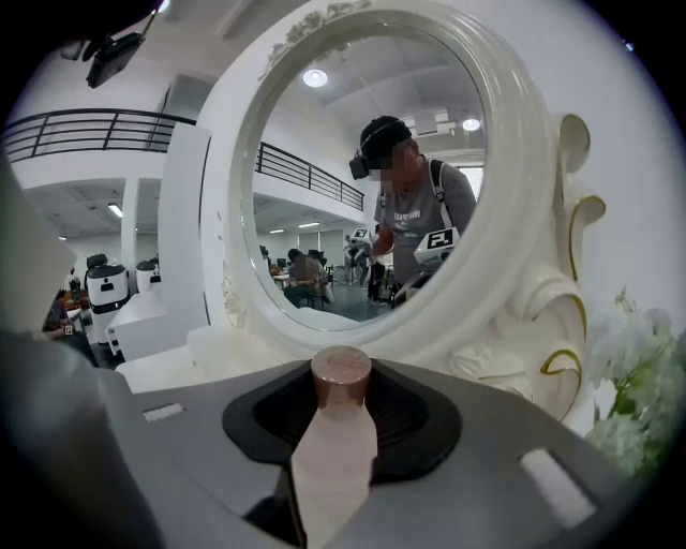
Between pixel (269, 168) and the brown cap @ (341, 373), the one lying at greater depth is pixel (269, 168).
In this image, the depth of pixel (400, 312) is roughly 13 cm.
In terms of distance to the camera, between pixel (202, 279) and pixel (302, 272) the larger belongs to pixel (302, 272).
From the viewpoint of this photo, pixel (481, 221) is 9 cm away.
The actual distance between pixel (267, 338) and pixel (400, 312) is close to 26 cm.
